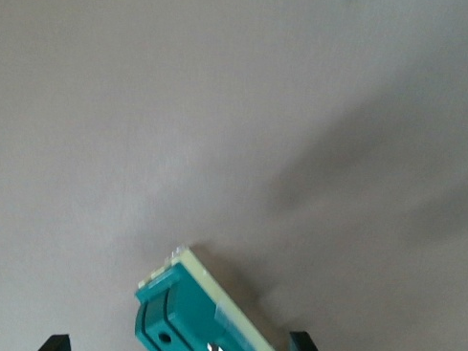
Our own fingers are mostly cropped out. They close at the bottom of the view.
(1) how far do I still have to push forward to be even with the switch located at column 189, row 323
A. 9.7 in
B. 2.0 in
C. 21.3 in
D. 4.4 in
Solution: B
